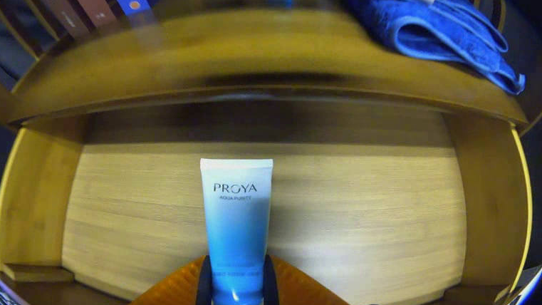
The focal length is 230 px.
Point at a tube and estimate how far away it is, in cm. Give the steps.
Position in the image: (236, 226)
Endpoints: (208, 244), (267, 244)
Size in pixels = 267 − 208 = 59 px
True size ≈ 3.3 cm
Distance from the camera = focal length × true size / size in pixels = 230 × 3.3 / 59 = 12.9 cm
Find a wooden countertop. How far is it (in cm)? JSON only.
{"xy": [235, 54], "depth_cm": 13.8}
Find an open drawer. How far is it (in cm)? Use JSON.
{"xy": [358, 215], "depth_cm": 19.5}
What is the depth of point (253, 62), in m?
0.132
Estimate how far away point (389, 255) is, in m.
0.177
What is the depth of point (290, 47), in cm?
13.5
